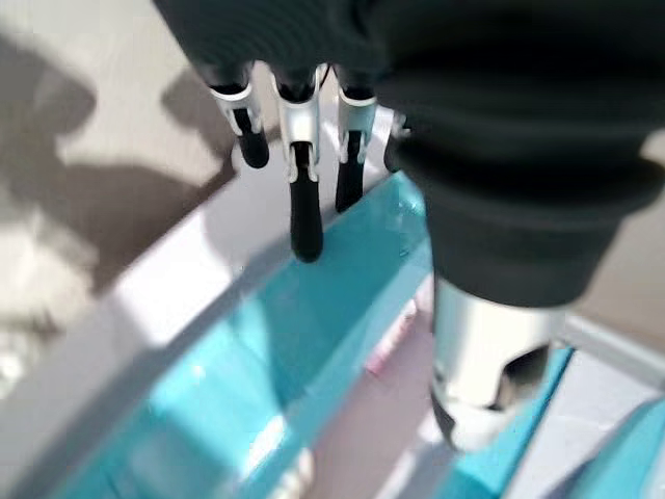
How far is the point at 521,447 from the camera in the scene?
233 millimetres

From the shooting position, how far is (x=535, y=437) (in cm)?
23.5

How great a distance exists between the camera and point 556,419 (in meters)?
0.24
